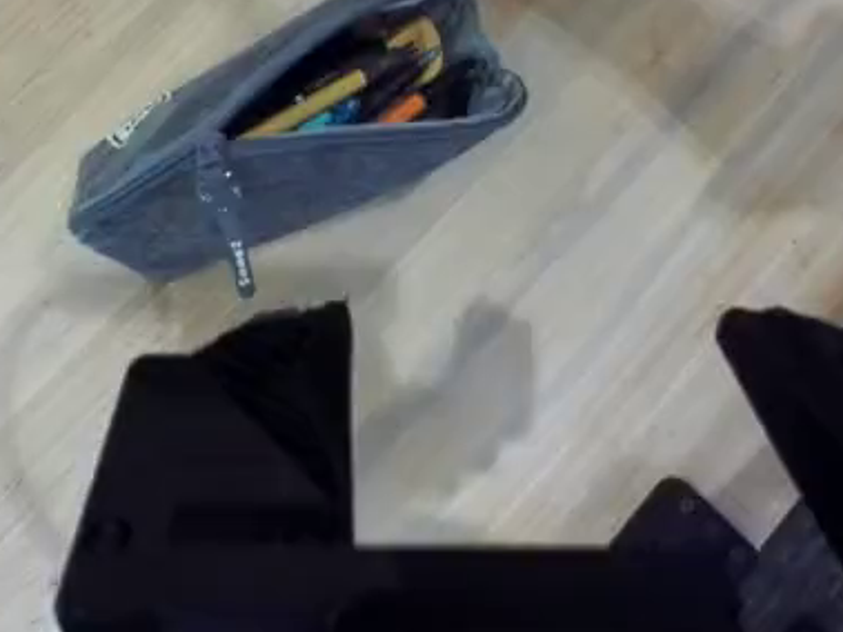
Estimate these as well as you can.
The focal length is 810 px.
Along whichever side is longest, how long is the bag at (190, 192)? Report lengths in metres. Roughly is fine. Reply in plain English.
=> Roughly 0.23 m.
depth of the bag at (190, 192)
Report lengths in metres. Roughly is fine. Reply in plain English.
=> 0.36 m, roughly.
